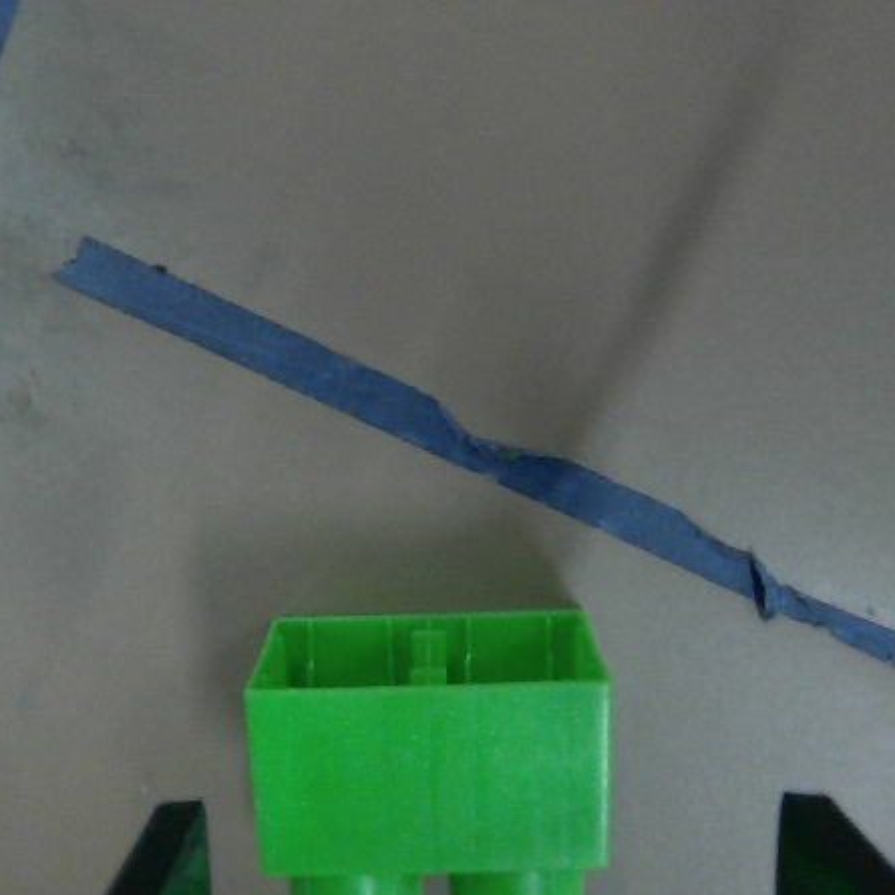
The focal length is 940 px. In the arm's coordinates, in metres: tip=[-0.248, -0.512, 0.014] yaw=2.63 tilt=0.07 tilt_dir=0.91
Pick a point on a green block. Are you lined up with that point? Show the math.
Green block: pixel (439, 743)
Going straight down, the gripper lands at: (485, 808)
Offset right in the image ≈ -0.008 m
Offset up in the image ≈ 0.012 m
Image right, in the arm's axes = (cos(yaw), sin(yaw)) = (cos(2.63), sin(2.63)) = (-0.872, 0.490)
Image up, in the arm's axes = (-sin(yaw), cos(yaw)) = (-0.490, -0.872)
Move = offset right × image right + offset up × image up = -0.008 × (-0.872, 0.490) + 0.012 × (-0.490, -0.872) = (0.001, -0.014) m
New position = tip + move = (-0.248, -0.512) + (0.001, -0.014) = (-0.247, -0.526) m
Length of the move = √(0.001² + (-0.014)²) = 0.014 m
Lined up (within 0.02 m)? 0.014 < 0.02, so yes
